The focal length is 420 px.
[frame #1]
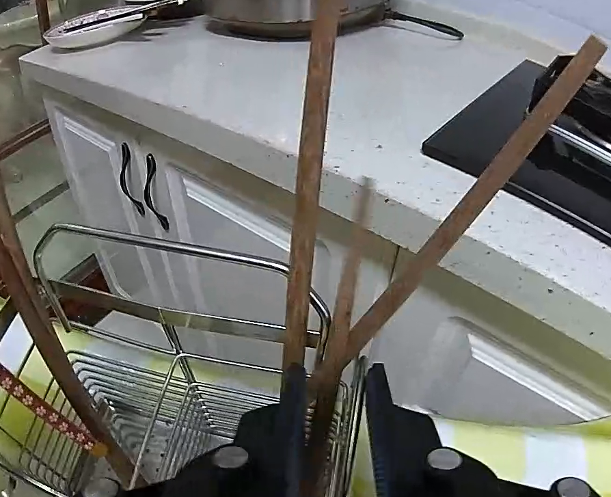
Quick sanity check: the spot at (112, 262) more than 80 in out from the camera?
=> No.
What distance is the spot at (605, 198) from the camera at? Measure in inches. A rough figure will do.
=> Around 12 in.
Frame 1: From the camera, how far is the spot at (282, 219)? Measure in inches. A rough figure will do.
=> Around 17 in.
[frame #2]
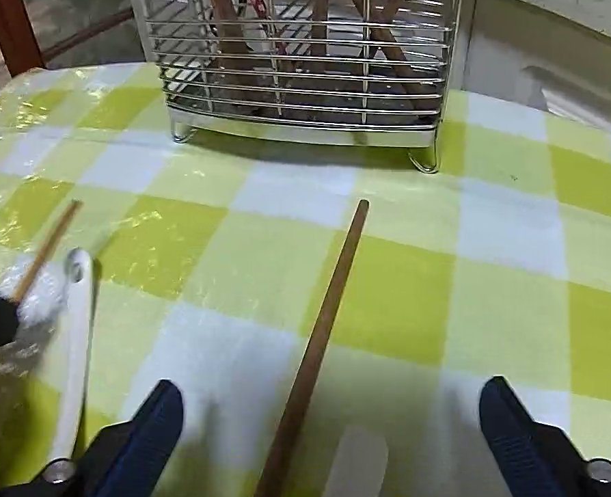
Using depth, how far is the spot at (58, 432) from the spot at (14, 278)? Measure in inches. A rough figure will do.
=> Around 4 in.
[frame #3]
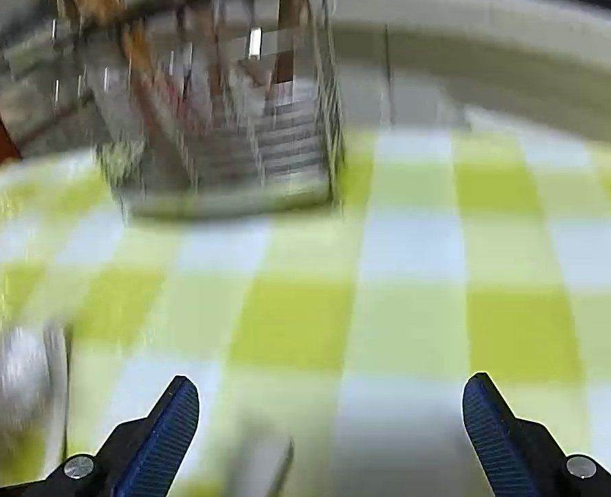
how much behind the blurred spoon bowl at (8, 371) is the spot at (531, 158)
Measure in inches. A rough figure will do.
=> Around 3 in.
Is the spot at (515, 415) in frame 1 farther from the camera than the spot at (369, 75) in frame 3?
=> No.
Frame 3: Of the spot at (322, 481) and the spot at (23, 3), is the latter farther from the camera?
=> Yes.
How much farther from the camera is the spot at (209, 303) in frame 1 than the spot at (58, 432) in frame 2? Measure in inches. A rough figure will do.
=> 21 in.
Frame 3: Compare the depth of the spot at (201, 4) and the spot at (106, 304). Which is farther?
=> The spot at (106, 304).
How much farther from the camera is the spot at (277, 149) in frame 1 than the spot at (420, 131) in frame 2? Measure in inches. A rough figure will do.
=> 5 in.
